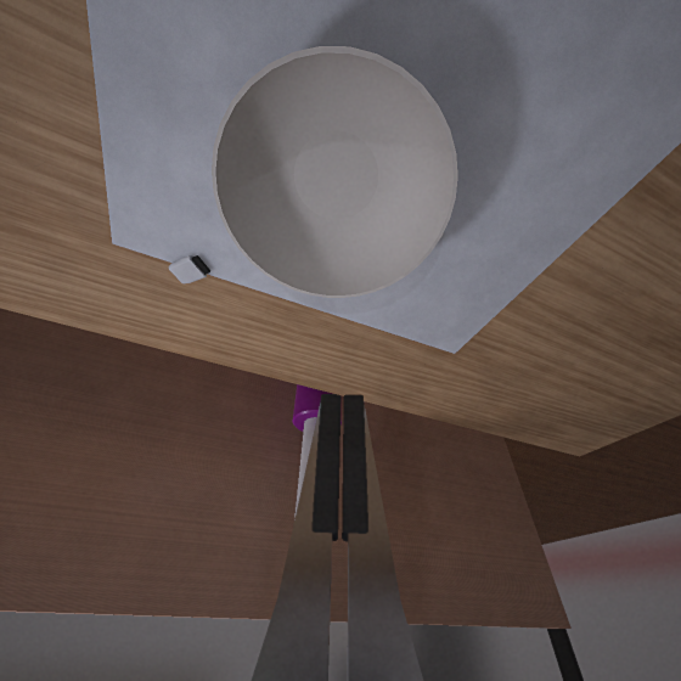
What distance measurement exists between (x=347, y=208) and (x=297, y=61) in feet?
0.411

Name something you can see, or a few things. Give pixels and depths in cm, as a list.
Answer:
- plug (189, 269): 35.6 cm
- bowl (335, 172): 28.4 cm

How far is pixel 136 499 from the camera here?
19.64 inches

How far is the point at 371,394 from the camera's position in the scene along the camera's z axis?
552mm

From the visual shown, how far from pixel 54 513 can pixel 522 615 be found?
83.8cm

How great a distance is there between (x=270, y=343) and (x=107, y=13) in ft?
1.100

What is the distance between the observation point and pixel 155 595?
441 millimetres

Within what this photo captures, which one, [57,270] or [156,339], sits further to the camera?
[156,339]

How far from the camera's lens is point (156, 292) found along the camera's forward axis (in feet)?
1.289

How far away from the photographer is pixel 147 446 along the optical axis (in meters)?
0.550

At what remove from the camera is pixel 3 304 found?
41.0cm

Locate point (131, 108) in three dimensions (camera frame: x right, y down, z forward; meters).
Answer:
(-0.166, -0.184, 0.255)

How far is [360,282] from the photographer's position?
0.322 m

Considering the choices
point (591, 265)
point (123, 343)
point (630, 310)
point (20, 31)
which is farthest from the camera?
point (123, 343)

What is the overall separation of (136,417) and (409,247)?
21.76 inches

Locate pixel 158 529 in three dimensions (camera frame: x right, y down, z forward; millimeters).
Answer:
(-276, 287, 487)

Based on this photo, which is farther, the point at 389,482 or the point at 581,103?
the point at 389,482

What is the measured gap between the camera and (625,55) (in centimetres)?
22.9
